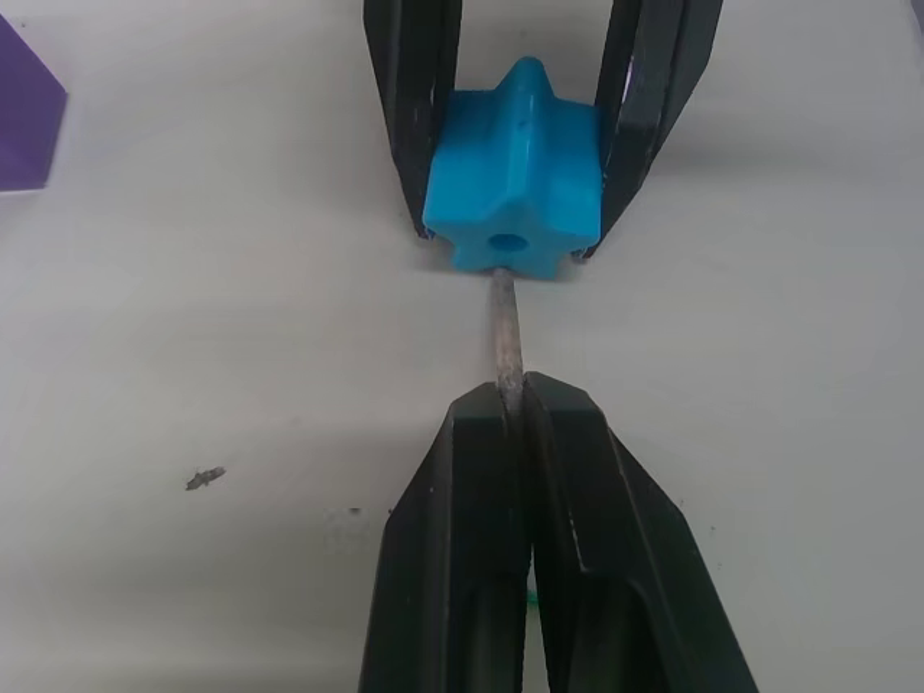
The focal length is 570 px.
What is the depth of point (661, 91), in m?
0.094
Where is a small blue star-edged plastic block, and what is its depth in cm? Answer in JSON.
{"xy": [514, 194], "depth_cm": 9.2}
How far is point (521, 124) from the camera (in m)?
0.095
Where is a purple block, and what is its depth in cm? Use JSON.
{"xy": [33, 97], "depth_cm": 12.8}
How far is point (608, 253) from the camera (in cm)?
11.9
